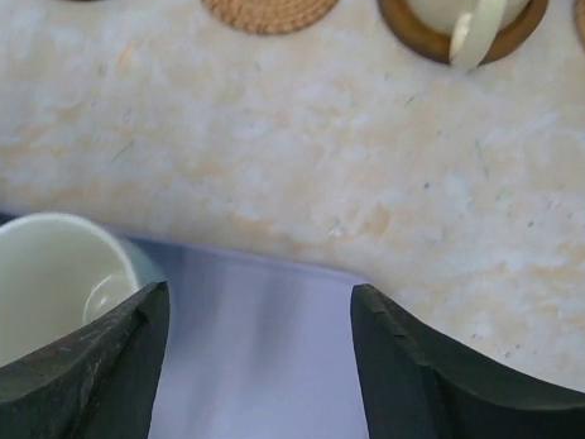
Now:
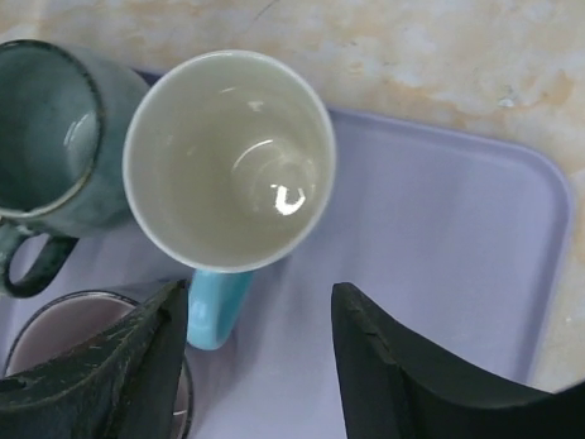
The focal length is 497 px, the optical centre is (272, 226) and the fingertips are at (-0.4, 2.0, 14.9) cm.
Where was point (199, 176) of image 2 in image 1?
[38, 317]
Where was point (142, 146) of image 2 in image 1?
out of view
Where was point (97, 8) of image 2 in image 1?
out of view
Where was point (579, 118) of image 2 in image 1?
[396, 244]
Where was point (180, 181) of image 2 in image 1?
[12, 327]
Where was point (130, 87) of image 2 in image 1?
out of view
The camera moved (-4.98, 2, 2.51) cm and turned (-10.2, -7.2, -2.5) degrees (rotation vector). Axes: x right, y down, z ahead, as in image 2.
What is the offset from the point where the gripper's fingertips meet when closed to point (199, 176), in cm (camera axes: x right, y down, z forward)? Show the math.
In image 1: (38, 317)
Lens distortion: small
Without the rotation = (38, 317) rotated by (10.2, 7.2, 2.5) degrees = (112, 217)
Shift in x = 112 - 199 = -87 px
Pixels from centre = 112 - 272 = -160 px
Depth = (focal length * move right - pixels from centre * move ahead) / shift = (497 * (-4.98) - (-160) * 2.51) / (-87) = (-2475.06 - (-401.6)) / (-87) = -2073.46 / (-87) = 23.8 cm
Right of the camera = (x - centre x) * depth / focal length = (199 - 272) * 23.8 / 497 = -3.5 cm
Down from the camera = (y - centre y) * depth / focal length = (176 - 226) * 23.8 / 497 = -2.4 cm
Offset = (right, down, depth) - fingertips = (-3.5, -2.4, 23.8) - (-0.4, 2.0, 14.9) = (-3.1, -4.4, 8.9) cm
Between the fingers? no
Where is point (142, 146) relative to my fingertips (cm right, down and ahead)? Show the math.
In image 1: out of view, so can't triangulate
Estimated depth: about 19.3 cm
Right of the camera = (x - centre x) * depth / focal length = (142 - 272) * 19.3 / 497 = -5.0 cm
Down from the camera = (y - centre y) * depth / focal length = (146 - 226) * 19.3 / 497 = -3.1 cm
Offset = (right, down, depth) - fingertips = (-5.0, -3.1, 19.3) - (-0.4, 2.0, 14.9) = (-4.6, -5.1, 4.4) cm
Between the fingers? no
